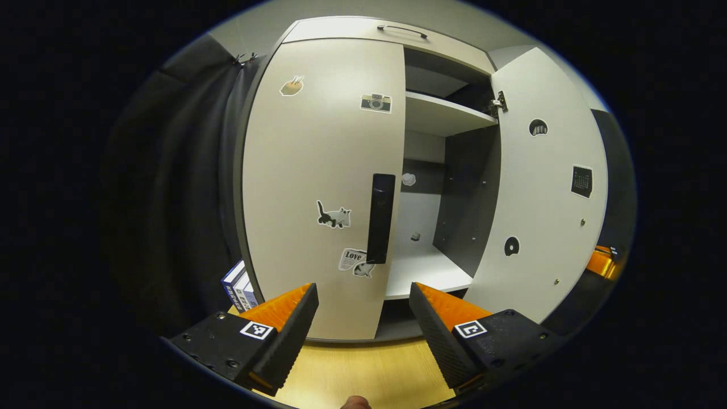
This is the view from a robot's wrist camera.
Question: If I'm looking through this camera, how far away is point (431, 317), in cm?
Answer: 8.6

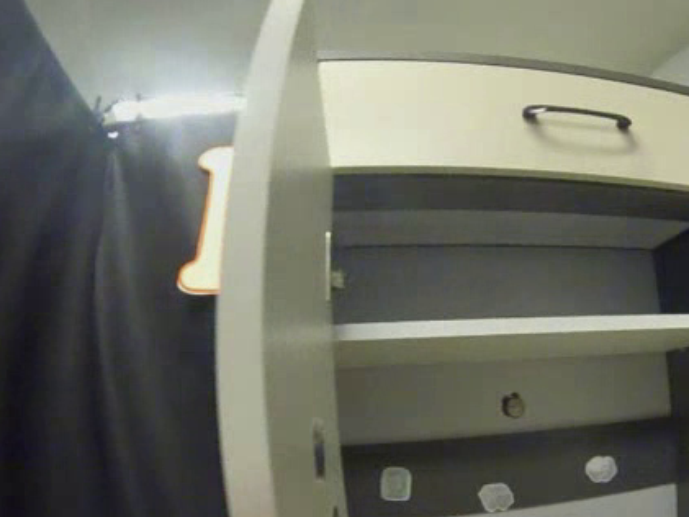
Question: If I'm looking through this camera, how far away is point (51, 303), in cm?
Answer: 71.2

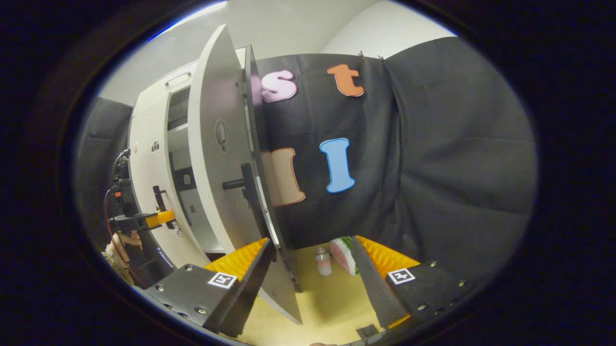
Question: If I'm looking through this camera, how far away is point (419, 106), in cm?
Answer: 53.7

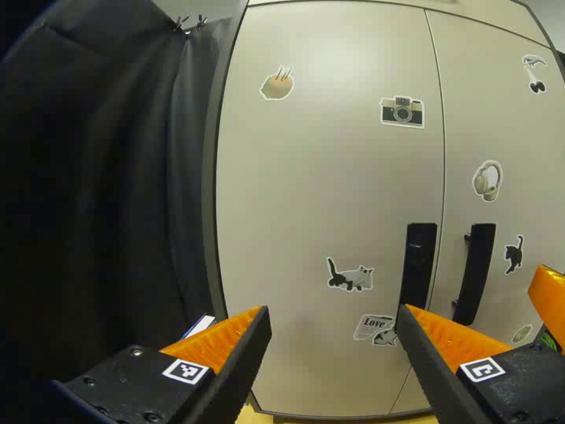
Question: If I'm looking through this camera, how far away is point (440, 105), in cm?
Answer: 20.8

